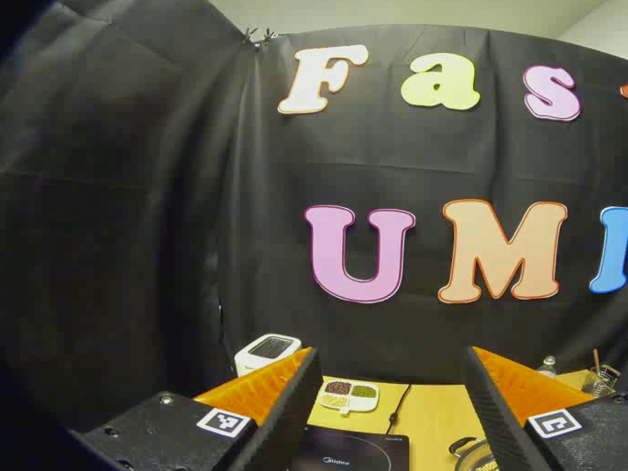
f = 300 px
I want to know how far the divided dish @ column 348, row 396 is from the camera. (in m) Close to 0.722 m.
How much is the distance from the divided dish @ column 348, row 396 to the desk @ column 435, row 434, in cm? The distance is about 27.9 cm.
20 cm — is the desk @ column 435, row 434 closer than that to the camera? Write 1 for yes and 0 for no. 0
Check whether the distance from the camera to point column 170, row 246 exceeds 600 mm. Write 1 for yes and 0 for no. 1
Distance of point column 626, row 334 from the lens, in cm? Looks like 50.2 cm.
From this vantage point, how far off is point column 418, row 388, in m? Around 0.758 m.
